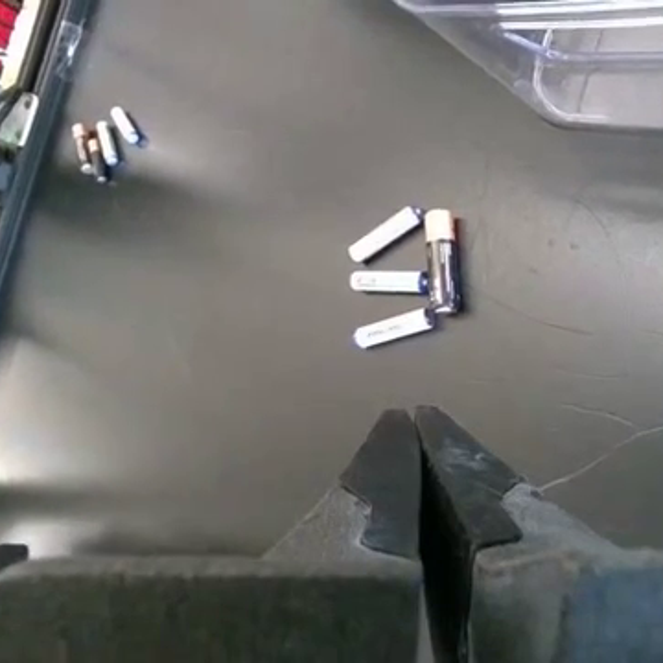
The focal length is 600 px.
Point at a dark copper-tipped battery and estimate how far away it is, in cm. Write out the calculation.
Location: (437, 220)
Edge pixels: (439, 210), (446, 313)
Apparent span = √((446 − 439)² + (313 − 210)²) = 103 px
Real span ≈ 5.0 cm
Depth = focal length × real span / apparent span = 600 × 5.0 / 103 = 29.1 cm
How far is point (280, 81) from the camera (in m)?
0.387
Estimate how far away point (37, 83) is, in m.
0.585
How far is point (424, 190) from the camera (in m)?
0.306
